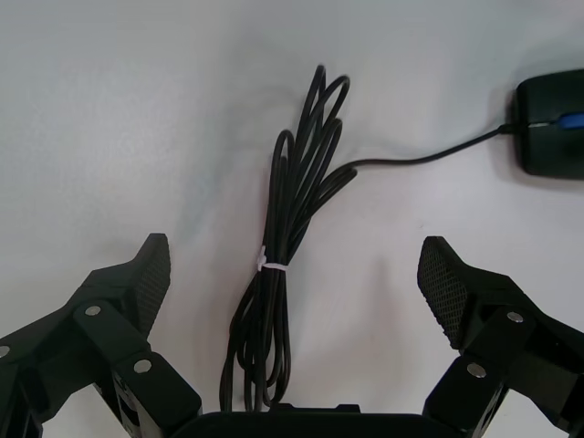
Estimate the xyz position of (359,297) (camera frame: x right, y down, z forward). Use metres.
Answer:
(0.032, 0.037, 0.188)

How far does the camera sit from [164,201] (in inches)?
6.90

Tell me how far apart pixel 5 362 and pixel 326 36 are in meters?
0.175

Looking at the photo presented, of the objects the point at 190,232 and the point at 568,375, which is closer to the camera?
the point at 568,375

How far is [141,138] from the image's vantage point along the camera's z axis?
6.82 inches

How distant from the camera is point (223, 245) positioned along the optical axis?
0.180 meters

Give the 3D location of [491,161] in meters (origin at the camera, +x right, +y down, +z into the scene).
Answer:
(0.100, -0.029, 0.205)

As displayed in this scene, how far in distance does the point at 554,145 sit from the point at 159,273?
19.5cm

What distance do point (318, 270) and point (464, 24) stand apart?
142 millimetres

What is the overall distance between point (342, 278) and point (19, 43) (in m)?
0.175

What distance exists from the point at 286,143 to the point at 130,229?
0.080m

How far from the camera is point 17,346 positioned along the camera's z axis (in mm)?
85

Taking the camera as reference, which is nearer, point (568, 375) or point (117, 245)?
point (568, 375)

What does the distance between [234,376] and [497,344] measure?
0.415ft

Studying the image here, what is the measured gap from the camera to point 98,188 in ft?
0.557

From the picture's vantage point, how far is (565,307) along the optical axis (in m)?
0.214

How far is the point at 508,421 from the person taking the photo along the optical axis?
0.674ft

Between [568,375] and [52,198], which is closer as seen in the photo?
[568,375]

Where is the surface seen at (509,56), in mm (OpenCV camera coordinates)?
(110, -82, 206)

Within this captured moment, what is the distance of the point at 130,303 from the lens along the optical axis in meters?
0.108

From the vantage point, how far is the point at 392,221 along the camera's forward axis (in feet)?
0.632
